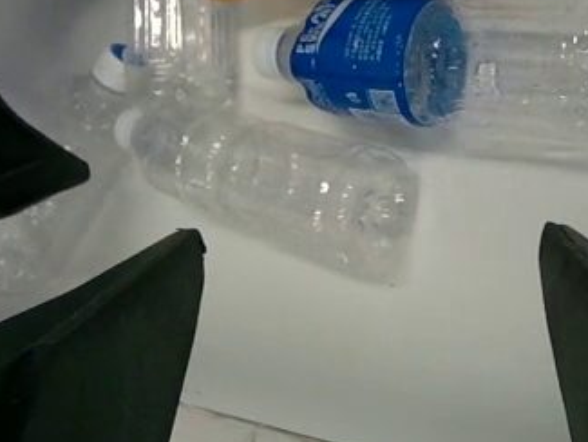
depth diff the spot at pixel (100, 223) - the spot at pixel (265, 145) = 120 mm
measured depth of the spot at pixel (145, 42) = 463 mm
the spot at pixel (538, 145) depth estimate = 339 mm
range to the spot at pixel (417, 113) = 335 mm
the spot at pixel (163, 37) depth (from camera) = 461 mm
